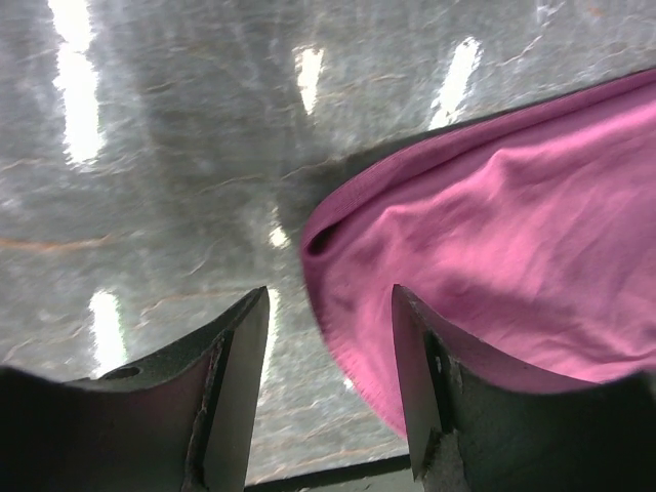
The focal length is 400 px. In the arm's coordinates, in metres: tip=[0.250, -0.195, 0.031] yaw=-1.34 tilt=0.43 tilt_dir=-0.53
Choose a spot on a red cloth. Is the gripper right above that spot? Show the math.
Red cloth: at (516, 217)
Where the gripper would land: (315, 270)
Gap right in the image ~ 0.095 m
Gap up in the image ~ 0.008 m
Image right, in the arm's axes = (cos(yaw), sin(yaw)) = (cos(-1.34), sin(-1.34)) = (0.229, -0.973)
Image up, in the arm's axes = (-sin(yaw), cos(yaw)) = (0.973, 0.229)
Move = gap right * image right + gap up * image up = 0.095 * (0.229, -0.973) + 0.008 * (0.973, 0.229) = (0.030, -0.091) m
New position = tip + move = (0.250, -0.195) + (0.030, -0.091) = (0.280, -0.286) m
Distance to move = sqrt(0.030**2 + (-0.091)**2) = 0.096 m
Lined up (within 0.02 m)? 0.096 >= 0.02, so no
